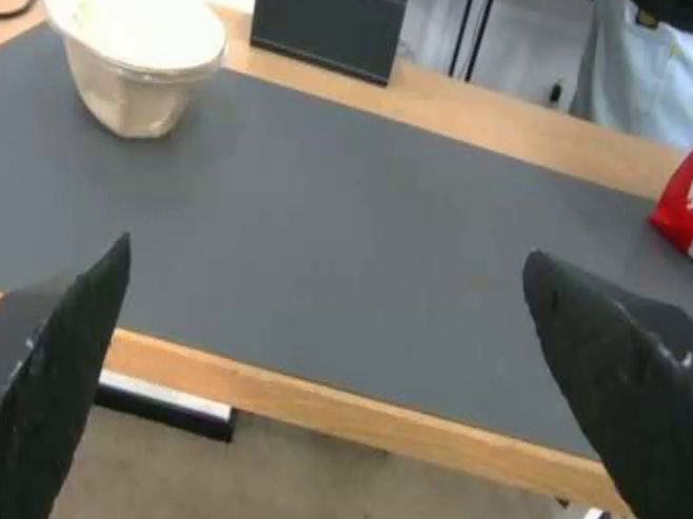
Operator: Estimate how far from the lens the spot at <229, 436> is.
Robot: 1.33 metres
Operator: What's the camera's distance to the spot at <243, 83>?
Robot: 0.57 metres
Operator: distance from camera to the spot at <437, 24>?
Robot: 3.15 metres
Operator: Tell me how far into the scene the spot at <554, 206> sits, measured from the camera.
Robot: 0.56 metres
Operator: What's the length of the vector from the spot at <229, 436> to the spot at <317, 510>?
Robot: 0.27 metres
